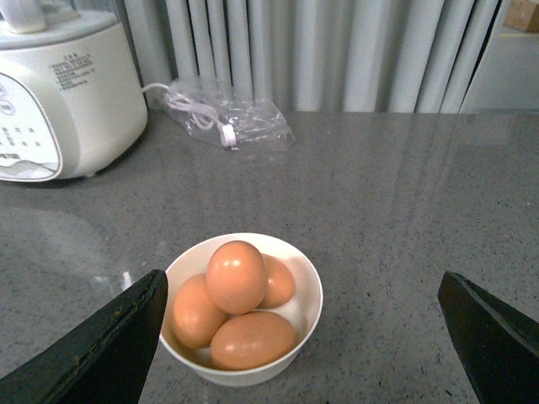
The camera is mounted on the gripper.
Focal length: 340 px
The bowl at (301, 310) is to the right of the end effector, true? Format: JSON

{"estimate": true}

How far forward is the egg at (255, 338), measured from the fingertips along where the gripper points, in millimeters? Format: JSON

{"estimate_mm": 66}

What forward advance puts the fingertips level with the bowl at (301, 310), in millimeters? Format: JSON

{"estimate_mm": 105}

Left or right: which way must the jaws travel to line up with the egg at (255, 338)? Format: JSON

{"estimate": "left"}

